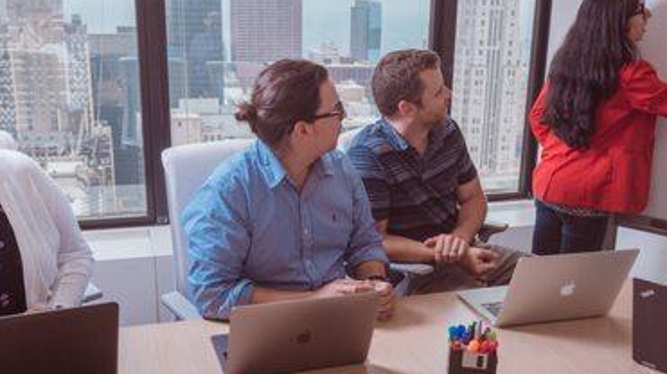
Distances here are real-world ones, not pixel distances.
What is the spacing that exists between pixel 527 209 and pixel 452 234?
52.2 inches

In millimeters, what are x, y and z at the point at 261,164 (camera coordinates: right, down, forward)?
(-170, -54, 1653)

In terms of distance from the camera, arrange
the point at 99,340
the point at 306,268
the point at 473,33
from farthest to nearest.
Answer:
the point at 473,33
the point at 306,268
the point at 99,340

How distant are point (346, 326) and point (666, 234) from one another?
1.65 m

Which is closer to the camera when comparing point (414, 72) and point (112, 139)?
point (414, 72)

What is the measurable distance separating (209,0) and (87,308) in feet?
6.27

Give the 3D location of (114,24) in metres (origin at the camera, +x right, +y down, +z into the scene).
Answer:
(-0.83, -0.62, 2.66)

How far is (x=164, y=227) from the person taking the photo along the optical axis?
2.91 meters

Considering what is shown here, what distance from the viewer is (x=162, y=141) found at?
2.83 meters

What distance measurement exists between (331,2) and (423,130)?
3.30 feet

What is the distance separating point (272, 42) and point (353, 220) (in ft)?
4.23

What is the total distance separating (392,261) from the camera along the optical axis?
2.07 m

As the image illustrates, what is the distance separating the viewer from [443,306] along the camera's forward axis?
1593 millimetres

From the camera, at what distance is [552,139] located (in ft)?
8.10

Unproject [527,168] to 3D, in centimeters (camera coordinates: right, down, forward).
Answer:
(100, -10, 349)

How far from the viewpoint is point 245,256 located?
161 cm

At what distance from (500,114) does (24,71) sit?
6.92 ft

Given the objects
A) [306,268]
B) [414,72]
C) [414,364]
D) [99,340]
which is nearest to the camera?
[99,340]

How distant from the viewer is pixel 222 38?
2.80 metres

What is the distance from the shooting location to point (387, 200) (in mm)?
2134

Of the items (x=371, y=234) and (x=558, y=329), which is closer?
(x=558, y=329)

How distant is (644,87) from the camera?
221 cm

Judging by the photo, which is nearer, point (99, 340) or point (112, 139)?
point (99, 340)
